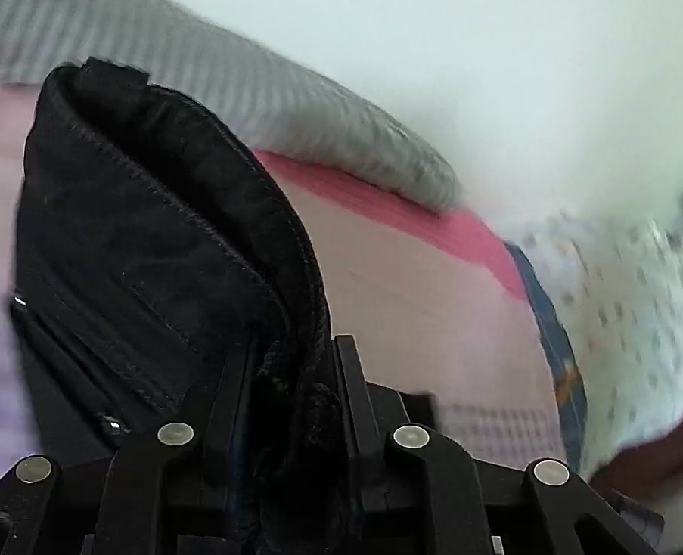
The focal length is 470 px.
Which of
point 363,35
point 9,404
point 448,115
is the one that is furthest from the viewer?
point 448,115

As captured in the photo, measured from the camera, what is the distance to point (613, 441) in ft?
3.02

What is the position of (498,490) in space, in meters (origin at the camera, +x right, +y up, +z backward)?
(0.028, -0.037, -0.072)

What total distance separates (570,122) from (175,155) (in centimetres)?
90.7

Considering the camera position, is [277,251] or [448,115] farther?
[448,115]

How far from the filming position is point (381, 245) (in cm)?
58.9

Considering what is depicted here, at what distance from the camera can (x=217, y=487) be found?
0.07 m

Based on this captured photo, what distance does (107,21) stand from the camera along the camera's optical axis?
1.172ft

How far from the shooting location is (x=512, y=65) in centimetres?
68.6

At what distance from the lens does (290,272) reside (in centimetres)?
10.9

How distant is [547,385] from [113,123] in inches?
32.19

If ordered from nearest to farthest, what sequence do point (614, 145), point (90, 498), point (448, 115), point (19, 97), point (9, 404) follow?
point (90, 498), point (9, 404), point (19, 97), point (448, 115), point (614, 145)

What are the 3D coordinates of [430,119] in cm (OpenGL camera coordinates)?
(15.5, 26.2, -74.5)

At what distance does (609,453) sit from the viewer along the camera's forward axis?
931mm

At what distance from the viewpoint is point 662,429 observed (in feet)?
3.30

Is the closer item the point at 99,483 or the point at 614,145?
the point at 99,483

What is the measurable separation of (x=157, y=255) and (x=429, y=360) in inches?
17.43

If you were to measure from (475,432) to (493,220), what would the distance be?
24.66 inches

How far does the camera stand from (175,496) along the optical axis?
66mm

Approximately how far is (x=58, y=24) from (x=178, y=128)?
0.36 metres

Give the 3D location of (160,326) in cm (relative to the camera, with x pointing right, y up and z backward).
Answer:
(-4.9, -1.4, -12.0)

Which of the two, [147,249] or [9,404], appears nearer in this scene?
[147,249]

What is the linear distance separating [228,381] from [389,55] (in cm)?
65.1
